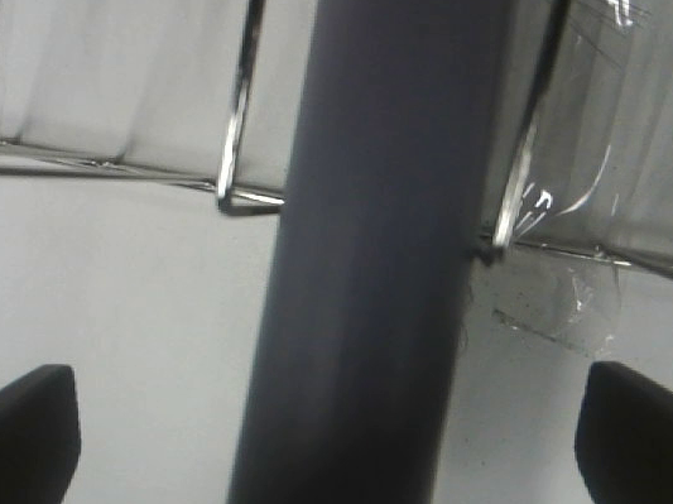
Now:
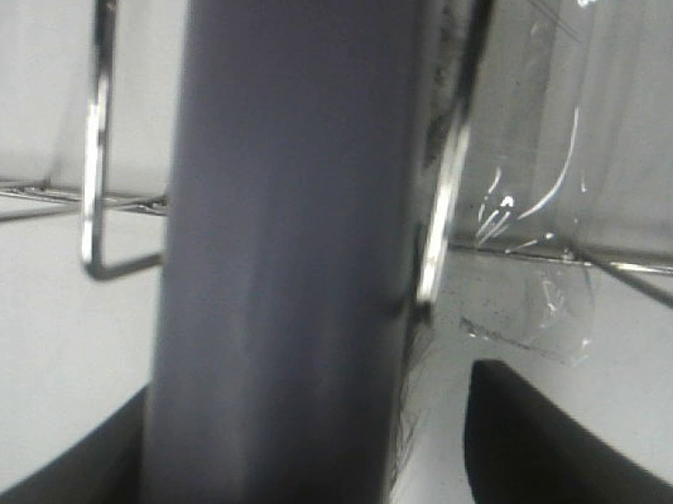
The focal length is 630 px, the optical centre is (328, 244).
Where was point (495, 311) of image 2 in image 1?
[526, 304]
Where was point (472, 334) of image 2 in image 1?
[504, 324]
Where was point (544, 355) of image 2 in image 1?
[570, 348]
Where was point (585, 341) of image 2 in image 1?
[609, 337]
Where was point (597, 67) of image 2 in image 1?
[635, 84]
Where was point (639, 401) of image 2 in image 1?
hidden
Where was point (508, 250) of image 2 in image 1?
[544, 245]
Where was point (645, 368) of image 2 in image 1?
[665, 366]
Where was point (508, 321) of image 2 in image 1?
[538, 314]
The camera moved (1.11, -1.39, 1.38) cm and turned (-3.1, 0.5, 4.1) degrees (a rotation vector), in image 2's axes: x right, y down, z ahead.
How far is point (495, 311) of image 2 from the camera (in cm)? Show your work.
In image 1: (526, 304)
Lens distortion: small
With the camera's turn undone = (526, 304) rotated by (3.1, -0.5, -4.1) degrees = (522, 256)
Shift in y = 256 - 311 = -55 px
Pixels from centre = 256 - 244 = 12 px
Depth = (focal length · move down - pixels from centre · move ahead) / shift = (630 · (-1.39) - 12 · 1.38) / (-55) = (-875.7 - 16.56) / (-55) = -892.26 / (-55) = 16.2 cm
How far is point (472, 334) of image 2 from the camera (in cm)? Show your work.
In image 1: (504, 324)
Lens distortion: small
With the camera's turn undone = (504, 324) rotated by (3.1, -0.5, -4.1) degrees = (501, 277)
Shift in y = 277 - 334 = -57 px
Pixels from centre = 277 - 244 = 33 px
Depth = (focal length · move down - pixels from centre · move ahead) / shift = (630 · (-1.39) - 33 · 1.38) / (-57) = (-875.7 - 45.54) / (-57) = -921.24 / (-57) = 16.2 cm
